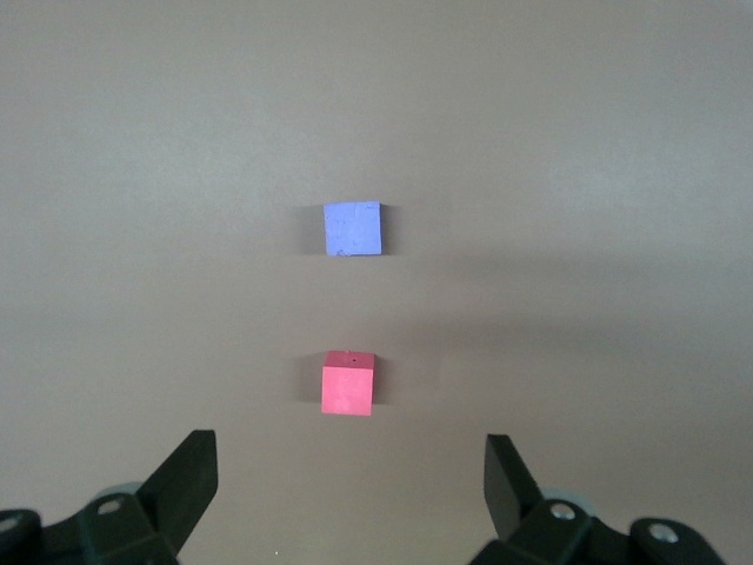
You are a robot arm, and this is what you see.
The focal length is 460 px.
1. In the left-right direction, how far is the pinkish-red cube at pixel <347, 384> from the fingers? (in millimeters)
left: 29
2. How far is it, along the gripper's heading, from the fingertips to the pinkish-red cube at pixel <347, 384>? (in millimeters) Number only.
371
3. How far forward of the tool tip is the blue-purple cube at pixel <352, 228>, along the tool axis? (in millimeters) Number only.
355
4. How far above or below the gripper's pointing line does the blue-purple cube at pixel <352, 228> sit in the in-hand camera? (in millimeters)
up: 97
